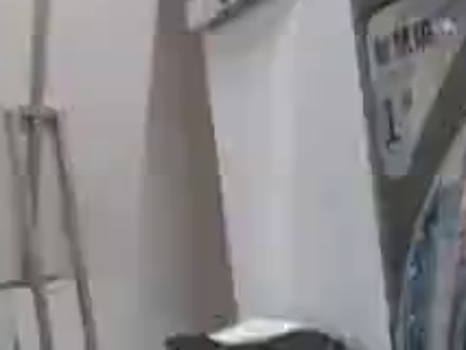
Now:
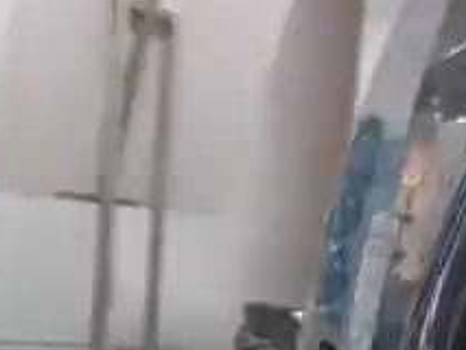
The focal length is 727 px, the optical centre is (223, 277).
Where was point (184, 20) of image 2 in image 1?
[64, 112]
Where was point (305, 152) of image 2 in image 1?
[170, 183]
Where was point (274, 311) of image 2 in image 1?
[196, 339]
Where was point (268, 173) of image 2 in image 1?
[141, 211]
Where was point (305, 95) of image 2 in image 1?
[158, 132]
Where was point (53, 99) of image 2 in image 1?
out of view
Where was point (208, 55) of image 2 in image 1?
[92, 138]
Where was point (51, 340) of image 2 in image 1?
out of view
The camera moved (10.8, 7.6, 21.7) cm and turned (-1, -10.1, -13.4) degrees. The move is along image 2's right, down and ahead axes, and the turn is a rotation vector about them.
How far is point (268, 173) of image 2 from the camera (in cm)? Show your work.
Same point in image 1: (141, 211)
Lens distortion: small
Corrected for the turn = (141, 211) rotated by (1, 10.1, 13.4) degrees = (287, 196)
Parallax in y = 196 - 173 = 23 px
Pixels from centre = 196 - 277 = -81 px
Depth = (focal length * move down - pixels from centre * move ahead) / parallax = (727 * 7.6 - (-81) * 21.7) / 23 = (5525.2 - (-1757.7)) / 23 = 7282.9 / 23 = 316.6 cm
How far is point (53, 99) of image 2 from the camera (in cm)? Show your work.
Same point in image 1: out of view, so can't triangulate
Estimated depth: about 134.0 cm
